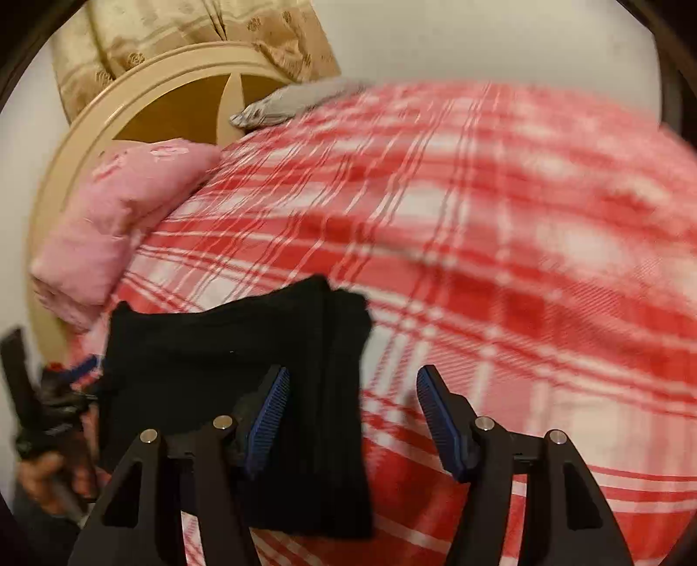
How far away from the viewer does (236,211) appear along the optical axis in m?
0.356

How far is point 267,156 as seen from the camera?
494 millimetres

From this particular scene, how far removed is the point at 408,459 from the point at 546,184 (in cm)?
30.1

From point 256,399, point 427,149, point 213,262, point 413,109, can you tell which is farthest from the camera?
point 413,109

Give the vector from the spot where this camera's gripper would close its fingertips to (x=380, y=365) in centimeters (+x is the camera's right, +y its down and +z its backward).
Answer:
(1.6, 0.1, -2.0)

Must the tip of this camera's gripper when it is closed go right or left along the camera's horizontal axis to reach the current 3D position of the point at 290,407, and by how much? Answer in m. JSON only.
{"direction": "left", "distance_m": 0.035}

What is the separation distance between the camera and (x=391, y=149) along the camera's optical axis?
336 mm

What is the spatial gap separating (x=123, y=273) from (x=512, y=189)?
65.2 centimetres

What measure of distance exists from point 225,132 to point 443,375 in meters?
1.168

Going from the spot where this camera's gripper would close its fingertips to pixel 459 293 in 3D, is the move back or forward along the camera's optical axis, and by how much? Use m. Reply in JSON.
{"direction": "forward", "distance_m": 0.035}

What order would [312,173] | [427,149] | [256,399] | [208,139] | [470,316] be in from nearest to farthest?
[256,399] → [470,316] → [427,149] → [312,173] → [208,139]

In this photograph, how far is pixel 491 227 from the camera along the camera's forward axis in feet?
0.640

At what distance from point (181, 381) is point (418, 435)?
16.1 centimetres

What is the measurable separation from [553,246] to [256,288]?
10.10 inches

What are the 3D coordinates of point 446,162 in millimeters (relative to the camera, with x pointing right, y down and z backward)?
(115, -166, -279)

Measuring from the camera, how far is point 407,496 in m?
0.100

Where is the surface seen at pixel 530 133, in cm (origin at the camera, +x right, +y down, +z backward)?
(30.4, -28.3, -31.3)

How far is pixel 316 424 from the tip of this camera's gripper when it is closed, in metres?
0.036

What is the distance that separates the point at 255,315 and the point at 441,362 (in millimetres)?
125

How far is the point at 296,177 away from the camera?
14.48 inches

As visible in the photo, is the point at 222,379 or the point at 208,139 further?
the point at 208,139

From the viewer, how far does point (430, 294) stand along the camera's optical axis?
170 mm

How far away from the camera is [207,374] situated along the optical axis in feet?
0.521

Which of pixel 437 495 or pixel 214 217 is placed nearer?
pixel 437 495

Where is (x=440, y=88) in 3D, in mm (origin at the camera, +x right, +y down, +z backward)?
(319, -753, -695)

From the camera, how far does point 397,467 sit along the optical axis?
0.111 meters

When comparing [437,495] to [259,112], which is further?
[259,112]
